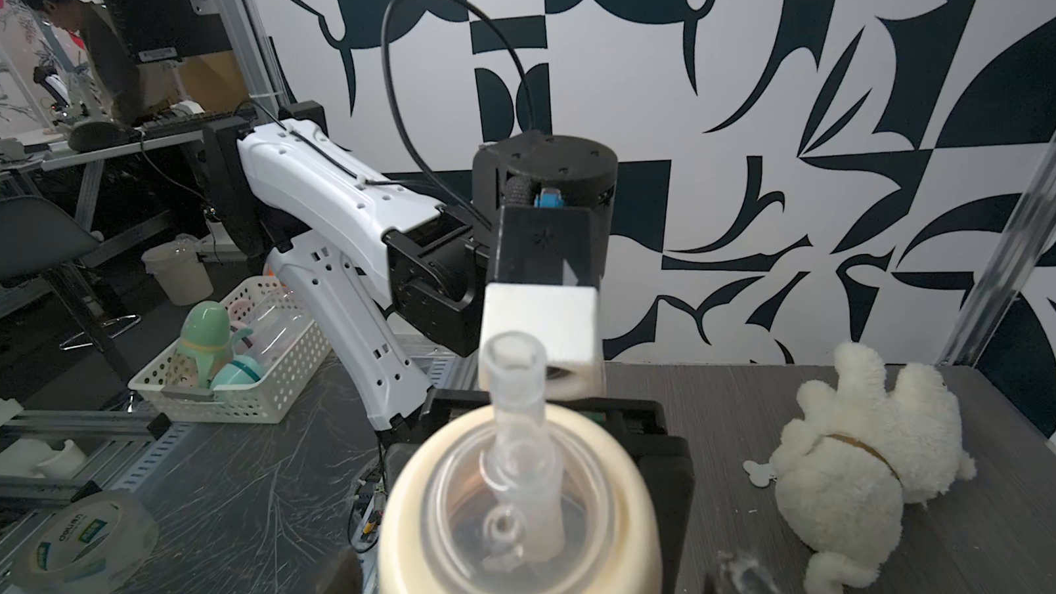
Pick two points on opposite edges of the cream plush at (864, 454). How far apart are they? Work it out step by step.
Physical span ~ 23.0 cm
Opposite edges: (793, 529), (939, 376)
Span in the image = sqrt((939 - 793)**2 + (529 - 376)**2) = 211 px
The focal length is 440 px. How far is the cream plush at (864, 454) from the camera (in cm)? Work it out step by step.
Distance from the camera = focal length * physical span / span in the image = 440 * 23.0 / 211 = 48.0 cm
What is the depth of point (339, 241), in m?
0.34
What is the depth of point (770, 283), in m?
0.70
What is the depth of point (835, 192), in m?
0.61
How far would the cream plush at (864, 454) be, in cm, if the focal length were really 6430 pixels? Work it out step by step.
Distance from the camera = focal length * physical span / span in the image = 6430 * 23.0 / 211 = 700.9 cm
